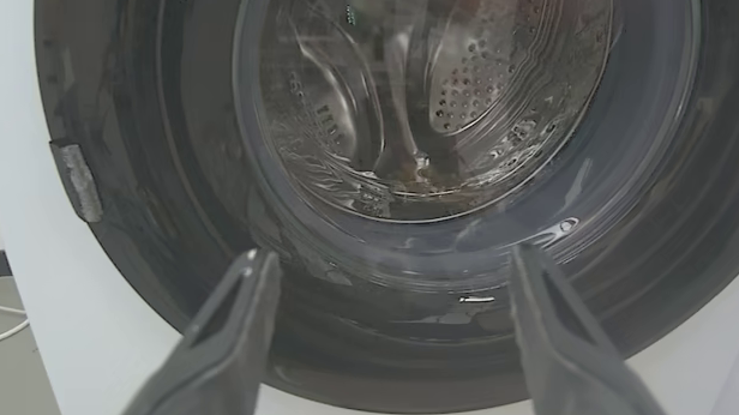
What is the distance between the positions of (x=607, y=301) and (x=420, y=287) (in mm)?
149

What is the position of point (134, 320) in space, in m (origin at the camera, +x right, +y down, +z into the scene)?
(-0.169, 0.082, 0.428)

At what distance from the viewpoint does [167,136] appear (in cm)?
35.3

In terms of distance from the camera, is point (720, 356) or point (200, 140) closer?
point (200, 140)

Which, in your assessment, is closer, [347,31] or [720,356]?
[347,31]

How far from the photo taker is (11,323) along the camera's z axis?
3.170 feet

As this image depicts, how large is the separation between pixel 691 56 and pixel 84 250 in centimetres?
42.5

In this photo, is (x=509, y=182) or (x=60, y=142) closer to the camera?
(x=60, y=142)

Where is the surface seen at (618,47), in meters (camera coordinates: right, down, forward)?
(0.180, -0.117, 0.418)

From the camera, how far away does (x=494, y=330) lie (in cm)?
45.3

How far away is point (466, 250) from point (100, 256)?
0.872 feet

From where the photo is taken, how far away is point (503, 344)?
1.485 ft

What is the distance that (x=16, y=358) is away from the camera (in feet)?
2.936

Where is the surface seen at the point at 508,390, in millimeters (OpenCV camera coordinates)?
(112, 148, 463)

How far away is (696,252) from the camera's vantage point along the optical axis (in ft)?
1.414

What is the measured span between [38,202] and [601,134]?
0.396 m

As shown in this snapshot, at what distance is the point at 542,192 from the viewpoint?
47.0cm

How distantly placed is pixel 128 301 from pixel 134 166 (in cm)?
11.7

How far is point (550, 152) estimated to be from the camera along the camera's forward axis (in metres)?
0.470

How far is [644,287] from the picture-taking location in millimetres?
444

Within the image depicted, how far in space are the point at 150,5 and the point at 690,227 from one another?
392 millimetres
